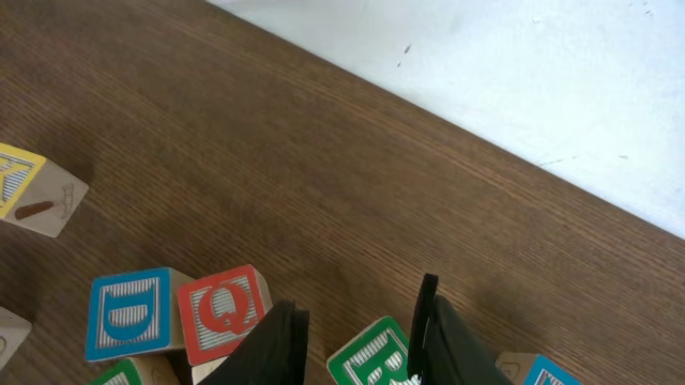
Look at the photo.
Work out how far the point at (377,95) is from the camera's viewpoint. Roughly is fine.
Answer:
21 cm.
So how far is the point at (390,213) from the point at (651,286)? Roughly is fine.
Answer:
13 cm.
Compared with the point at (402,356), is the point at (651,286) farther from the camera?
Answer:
Yes.
